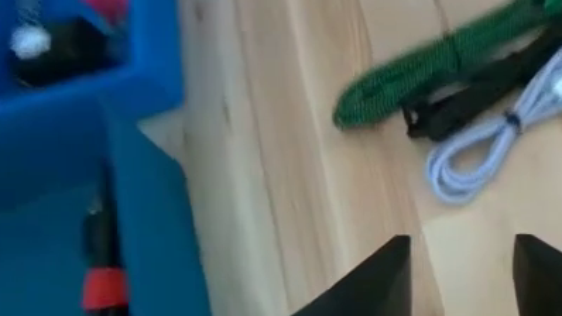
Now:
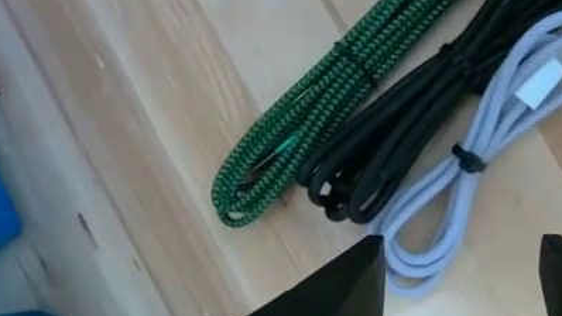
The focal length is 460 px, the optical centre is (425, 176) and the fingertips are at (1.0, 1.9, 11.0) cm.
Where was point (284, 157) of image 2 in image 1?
[389, 95]
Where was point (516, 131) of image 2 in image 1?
[546, 112]
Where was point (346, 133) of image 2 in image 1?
[437, 86]
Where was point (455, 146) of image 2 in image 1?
[506, 109]
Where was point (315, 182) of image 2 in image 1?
[406, 111]
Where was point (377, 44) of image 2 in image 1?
[471, 42]
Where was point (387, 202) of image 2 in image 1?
[451, 134]
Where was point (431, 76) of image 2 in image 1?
[500, 67]
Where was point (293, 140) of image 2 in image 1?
[397, 86]
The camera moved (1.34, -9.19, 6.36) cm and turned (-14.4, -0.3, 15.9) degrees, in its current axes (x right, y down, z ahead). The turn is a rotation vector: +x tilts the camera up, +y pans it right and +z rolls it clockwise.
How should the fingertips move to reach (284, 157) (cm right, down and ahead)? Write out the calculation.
Match in image 1: (389, 95)
Lens distortion: small
Without the rotation = (389, 95) rotated by (14.4, 0.3, -15.9) degrees = (349, -17)
Shift in y = -17 − 157 = -174 px
Pixels from centre = -17 − 176 = -193 px
Depth = (focal length × move down − pixels from centre × move ahead) / shift = (460 × (-9.19) − (-193) × 6.36) / (-174) = (-4227.4 − (-1227.48)) / (-174) = -2999.92 / (-174) = 17.2 cm
Right of the camera = (x − centre x) × depth / focal length = (284 − 425) × 17.2 / 460 = -5.3 cm
Down from the camera = (y − centre y) × depth / focal length = (157 − 176) × 17.2 / 460 = -0.7 cm
From the fingertips = (right, down, depth) − fingertips = (-5.3, -0.7, 17.2) − (1.0, 1.9, 11.0) = (-6.3, -2.6, 6.2) cm
Would the fingertips close on that exact spot? no
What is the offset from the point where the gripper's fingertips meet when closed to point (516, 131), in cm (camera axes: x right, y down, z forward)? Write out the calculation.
Match in image 1: (546, 112)
Lens distortion: small
Without the rotation = (546, 112) rotated by (14.4, 0.3, -15.9) degrees = (518, -46)
Shift in y = -46 − 131 = -177 px
Pixels from centre = -46 − 176 = -222 px
Depth = (focal length × move down − pixels from centre × move ahead) / shift = (460 × (-9.19) − (-222) × 6.36) / (-177) = (-4227.4 − (-1411.92)) / (-177) = -2815.48 / (-177) = 15.9 cm
Right of the camera = (x − centre x) × depth / focal length = (516 − 425) × 15.9 / 460 = 3.1 cm
Down from the camera = (y − centre y) × depth / focal length = (131 − 176) × 15.9 / 460 = -1.6 cm
From the fingertips = (right, down, depth) − fingertips = (3.1, -1.6, 15.9) − (1.0, 1.9, 11.0) = (2.1, -3.5, 4.9) cm
Would the fingertips close on that exact spot? no
